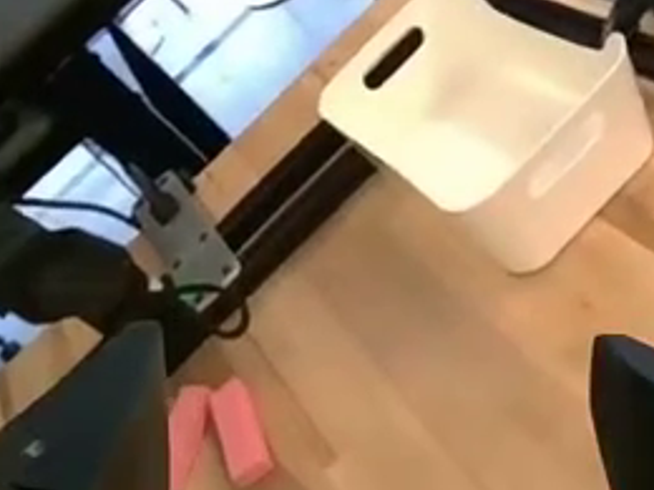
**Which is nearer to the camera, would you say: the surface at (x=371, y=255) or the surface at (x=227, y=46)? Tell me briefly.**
The surface at (x=371, y=255) is nearer the lens.

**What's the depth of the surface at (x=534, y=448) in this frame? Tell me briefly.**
421 millimetres or so.

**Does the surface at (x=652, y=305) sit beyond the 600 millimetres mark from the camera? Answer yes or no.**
no

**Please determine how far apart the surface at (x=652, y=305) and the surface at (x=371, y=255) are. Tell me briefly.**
Just about 208 millimetres.

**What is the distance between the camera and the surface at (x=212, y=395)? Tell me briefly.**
Maybe 570 millimetres.

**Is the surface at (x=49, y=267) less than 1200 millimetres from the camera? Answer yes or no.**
yes

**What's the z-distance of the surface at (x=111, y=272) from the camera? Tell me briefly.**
Somewhere near 578 millimetres.

